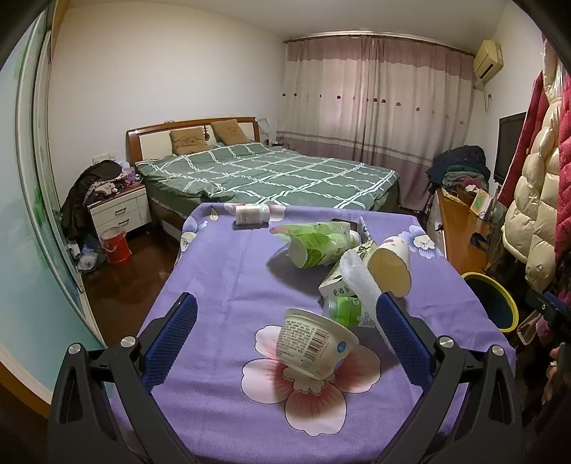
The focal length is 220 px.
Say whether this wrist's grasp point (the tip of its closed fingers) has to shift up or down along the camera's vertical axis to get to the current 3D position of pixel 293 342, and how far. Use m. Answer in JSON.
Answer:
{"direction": "down", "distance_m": 0.070}

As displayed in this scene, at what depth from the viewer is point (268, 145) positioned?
3.441 meters

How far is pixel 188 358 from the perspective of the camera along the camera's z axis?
0.228 m

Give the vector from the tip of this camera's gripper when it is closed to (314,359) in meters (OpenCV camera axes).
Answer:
(0.031, 0.083, 0.053)

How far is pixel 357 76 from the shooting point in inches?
96.78

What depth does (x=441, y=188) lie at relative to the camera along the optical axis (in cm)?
180.6

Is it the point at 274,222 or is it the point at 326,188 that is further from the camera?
the point at 326,188

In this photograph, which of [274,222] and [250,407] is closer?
[250,407]

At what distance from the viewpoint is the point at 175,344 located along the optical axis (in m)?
0.082

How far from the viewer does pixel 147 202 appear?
1757 mm

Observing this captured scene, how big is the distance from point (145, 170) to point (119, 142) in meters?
0.487

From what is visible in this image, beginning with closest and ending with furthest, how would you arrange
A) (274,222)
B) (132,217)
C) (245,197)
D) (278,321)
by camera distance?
(278,321), (274,222), (245,197), (132,217)

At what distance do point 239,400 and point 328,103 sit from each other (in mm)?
3556

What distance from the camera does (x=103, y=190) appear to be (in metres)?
1.349

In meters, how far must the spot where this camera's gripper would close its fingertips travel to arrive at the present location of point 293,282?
0.248

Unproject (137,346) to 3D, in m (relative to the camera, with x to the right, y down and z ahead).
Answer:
(-0.054, 0.041, 0.061)

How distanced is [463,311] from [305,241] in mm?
337

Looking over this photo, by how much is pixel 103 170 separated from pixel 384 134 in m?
3.352

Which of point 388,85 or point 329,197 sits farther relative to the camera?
point 388,85

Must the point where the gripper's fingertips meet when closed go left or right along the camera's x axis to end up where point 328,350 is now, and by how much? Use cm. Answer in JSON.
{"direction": "right", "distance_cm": 4.3}

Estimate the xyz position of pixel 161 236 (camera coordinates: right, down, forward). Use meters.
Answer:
(-1.170, 0.015, 1.885)

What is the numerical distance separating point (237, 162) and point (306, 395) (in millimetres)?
2193

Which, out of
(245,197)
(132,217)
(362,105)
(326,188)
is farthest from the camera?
(362,105)

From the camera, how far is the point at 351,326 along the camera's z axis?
9.82 inches

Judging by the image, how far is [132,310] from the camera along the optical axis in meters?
1.124

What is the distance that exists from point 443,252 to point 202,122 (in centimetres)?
271.3

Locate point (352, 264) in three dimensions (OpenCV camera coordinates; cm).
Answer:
(7.9, 3.4, 24.2)
